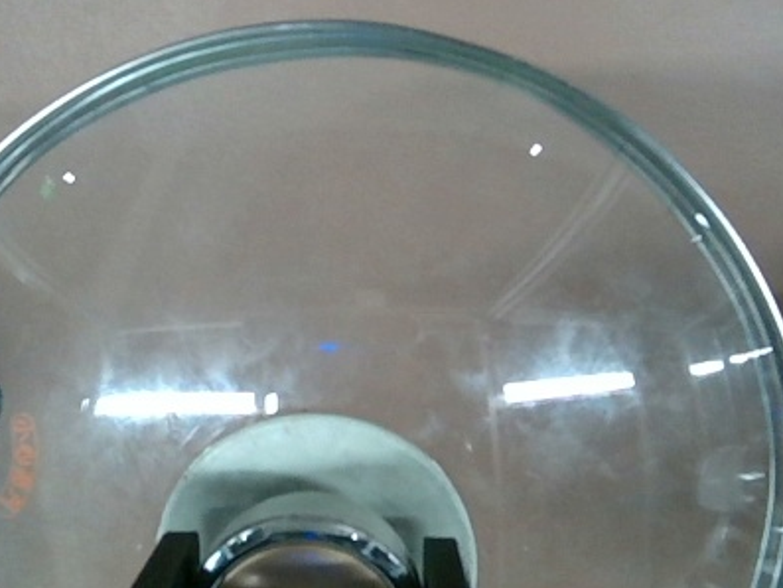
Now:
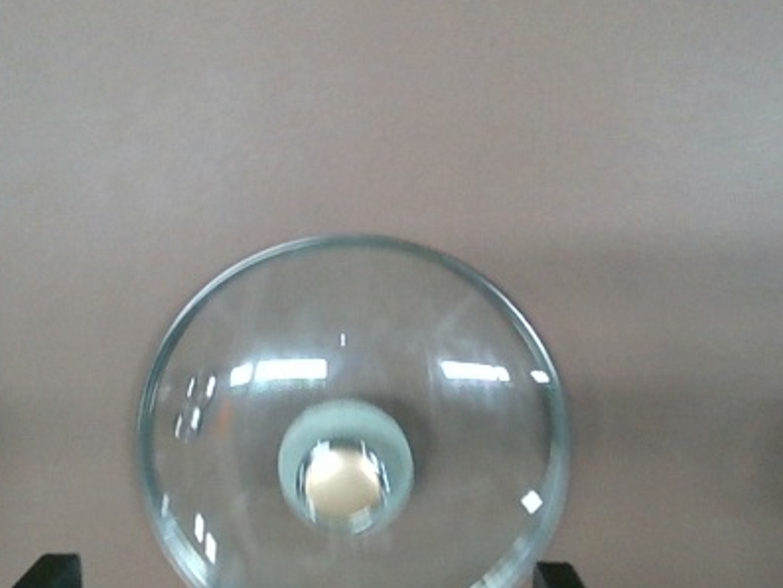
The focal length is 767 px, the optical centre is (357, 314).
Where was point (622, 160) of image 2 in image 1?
[577, 70]
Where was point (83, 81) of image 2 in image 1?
[43, 10]
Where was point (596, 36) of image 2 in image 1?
out of view
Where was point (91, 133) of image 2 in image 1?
[56, 62]
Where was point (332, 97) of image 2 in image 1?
[288, 16]
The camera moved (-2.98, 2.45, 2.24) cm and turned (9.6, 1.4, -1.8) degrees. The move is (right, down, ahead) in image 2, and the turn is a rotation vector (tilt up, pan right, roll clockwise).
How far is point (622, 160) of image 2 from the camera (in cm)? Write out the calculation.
In image 1: (577, 70)
Lens distortion: small
Corrected for the turn = (577, 70) rotated by (-9.6, -1.4, 1.8) degrees = (554, 213)
Shift in x = 554 - 622 = -68 px
Pixels from centre = 554 - 357 = 197 px
Depth = (focal length × move right - pixels from centre × move ahead) / shift = (767 × (-2.98) - 197 × 2.24) / (-68) = (-2285.66 - 441.28) / (-68) = -2726.94 / (-68) = 40.1 cm
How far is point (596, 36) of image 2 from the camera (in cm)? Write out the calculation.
In image 1: out of view, so can't triangulate
Depth by eye ≈ 40.0 cm
